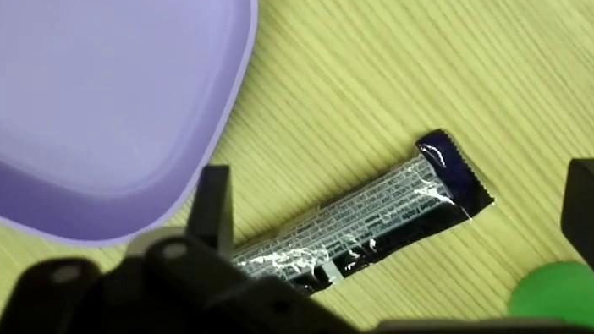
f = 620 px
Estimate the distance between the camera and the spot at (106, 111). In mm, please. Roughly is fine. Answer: Estimated at 313 mm.
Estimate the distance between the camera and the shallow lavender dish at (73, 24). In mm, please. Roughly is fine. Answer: Estimated at 300 mm.
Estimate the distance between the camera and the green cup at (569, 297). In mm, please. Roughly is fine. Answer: Estimated at 286 mm.
